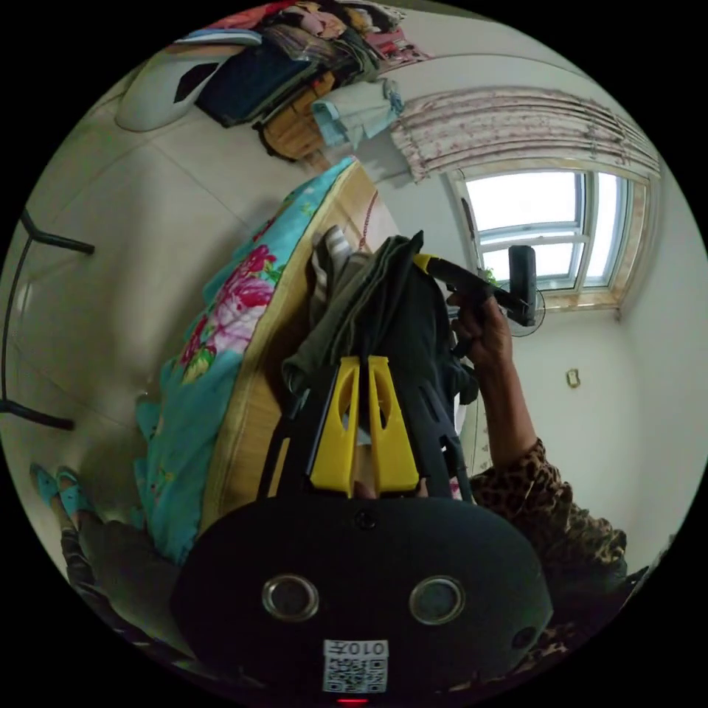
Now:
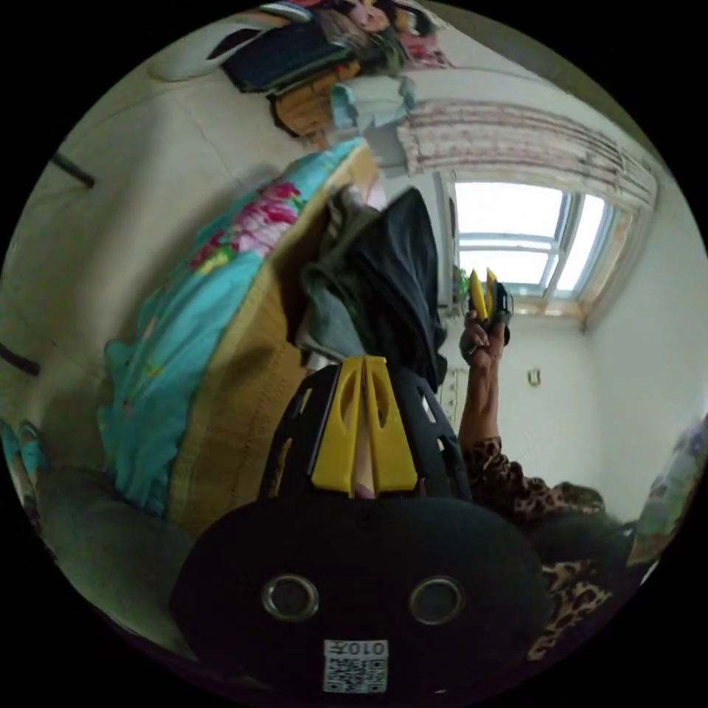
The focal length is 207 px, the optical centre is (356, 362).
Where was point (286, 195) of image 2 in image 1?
[259, 265]
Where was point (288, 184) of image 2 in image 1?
[263, 247]
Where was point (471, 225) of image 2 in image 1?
[489, 222]
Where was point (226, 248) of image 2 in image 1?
[204, 350]
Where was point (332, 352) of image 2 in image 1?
hidden
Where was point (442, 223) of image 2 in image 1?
[459, 227]
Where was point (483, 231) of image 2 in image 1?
[502, 226]
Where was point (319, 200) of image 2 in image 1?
[301, 257]
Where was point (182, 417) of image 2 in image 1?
[196, 509]
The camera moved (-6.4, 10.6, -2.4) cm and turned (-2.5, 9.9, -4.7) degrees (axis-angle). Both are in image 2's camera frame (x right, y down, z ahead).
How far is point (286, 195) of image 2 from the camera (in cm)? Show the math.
In image 1: (259, 265)
Lens distortion: too large to triangulate
Depth ~ 27.0 cm
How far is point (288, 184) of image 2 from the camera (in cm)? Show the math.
In image 1: (263, 247)
Lens distortion: too large to triangulate
Depth ~ 28.1 cm
